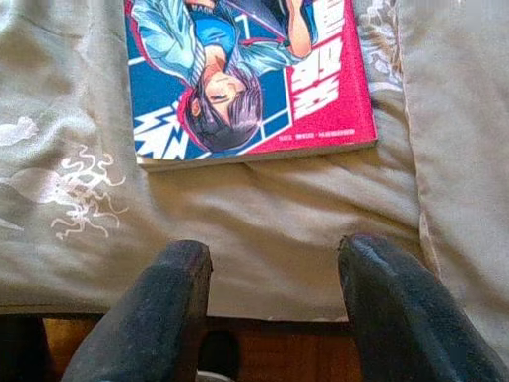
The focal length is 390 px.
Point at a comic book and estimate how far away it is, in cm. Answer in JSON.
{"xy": [237, 81], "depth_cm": 25.2}
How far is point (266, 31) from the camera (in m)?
0.254
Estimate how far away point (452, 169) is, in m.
0.213
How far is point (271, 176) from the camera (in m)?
0.252
